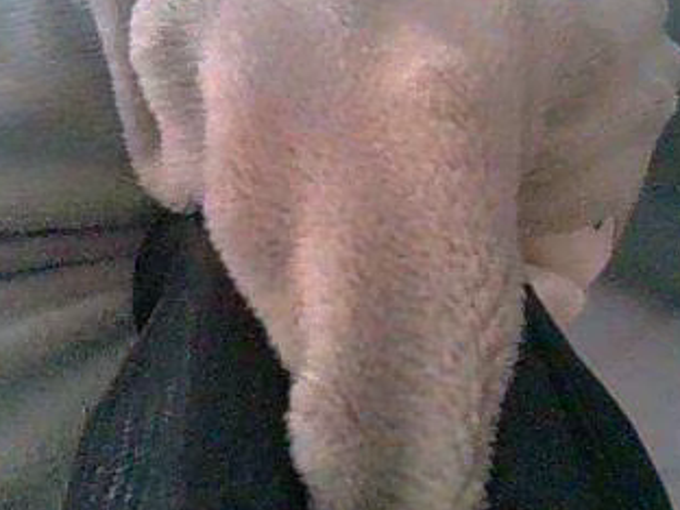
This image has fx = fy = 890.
- How far off is the point at (142, 413) from whoever took this picture? Use inches.
- 2.5 inches
- What's the depth of the point at (371, 319) in this frame? Use inches.
- 2.4 inches
- Tell me the distance between the point at (179, 116) and the point at (293, 92). Use inches.
- 0.7 inches
- The point at (371, 319) and the point at (142, 413): distance? Use inches.
- 0.7 inches
- What's the distance from my viewpoint to the point at (498, 99)? Use inches.
- 2.8 inches
- Give me the depth of the point at (293, 92). Use inches.
- 2.6 inches
